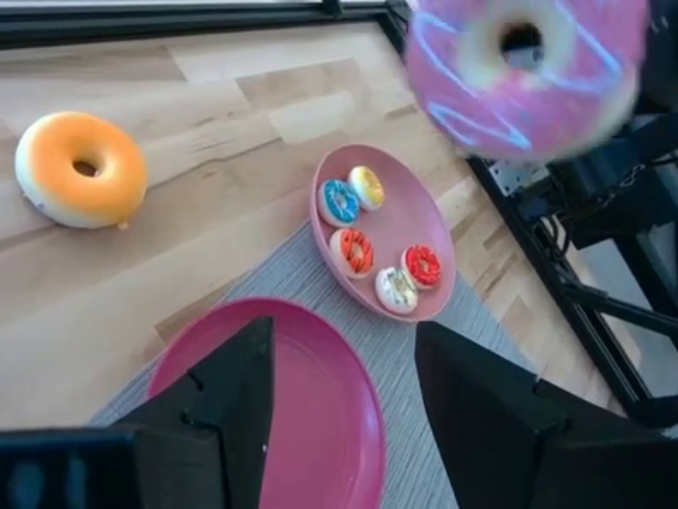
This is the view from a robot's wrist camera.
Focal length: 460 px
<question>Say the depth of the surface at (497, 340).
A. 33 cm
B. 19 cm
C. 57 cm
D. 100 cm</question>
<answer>C.</answer>
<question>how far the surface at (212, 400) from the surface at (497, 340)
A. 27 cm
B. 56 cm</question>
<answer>B.</answer>
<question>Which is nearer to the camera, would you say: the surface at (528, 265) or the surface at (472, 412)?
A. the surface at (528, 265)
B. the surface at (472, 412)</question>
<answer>B.</answer>
